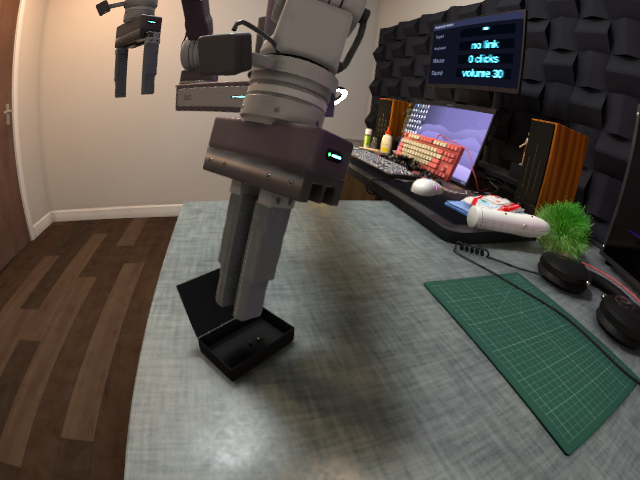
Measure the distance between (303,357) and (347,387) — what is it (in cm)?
5.2

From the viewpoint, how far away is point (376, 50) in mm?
2168

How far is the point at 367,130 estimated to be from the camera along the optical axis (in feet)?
5.00

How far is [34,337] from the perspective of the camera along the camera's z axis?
931 millimetres

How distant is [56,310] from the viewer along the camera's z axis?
112.9cm

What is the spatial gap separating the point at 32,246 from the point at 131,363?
5.308 feet

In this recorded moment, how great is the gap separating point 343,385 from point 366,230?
367 mm

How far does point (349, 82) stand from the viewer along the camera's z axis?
2.33m

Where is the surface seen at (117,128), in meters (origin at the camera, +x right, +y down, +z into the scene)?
(-1.594, -0.878, 1.930)

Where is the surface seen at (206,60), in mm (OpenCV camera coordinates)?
(-61, -96, 137)

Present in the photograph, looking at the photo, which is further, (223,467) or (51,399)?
(51,399)

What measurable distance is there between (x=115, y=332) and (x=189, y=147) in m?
1.58

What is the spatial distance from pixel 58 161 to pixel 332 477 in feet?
9.45

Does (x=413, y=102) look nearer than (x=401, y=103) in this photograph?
No

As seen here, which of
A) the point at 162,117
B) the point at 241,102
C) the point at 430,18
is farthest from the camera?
the point at 162,117

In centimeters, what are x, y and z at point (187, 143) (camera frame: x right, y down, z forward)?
(-104.4, -76.0, 217.4)

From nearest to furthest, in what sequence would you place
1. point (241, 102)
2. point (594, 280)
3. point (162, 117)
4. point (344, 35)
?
point (344, 35)
point (594, 280)
point (241, 102)
point (162, 117)

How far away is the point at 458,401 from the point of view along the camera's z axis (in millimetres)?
231

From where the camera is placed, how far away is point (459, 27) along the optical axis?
966 mm

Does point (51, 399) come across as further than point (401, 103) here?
No

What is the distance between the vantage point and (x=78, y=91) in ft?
5.50

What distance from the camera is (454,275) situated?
44.8cm

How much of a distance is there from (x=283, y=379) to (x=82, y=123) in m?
2.65
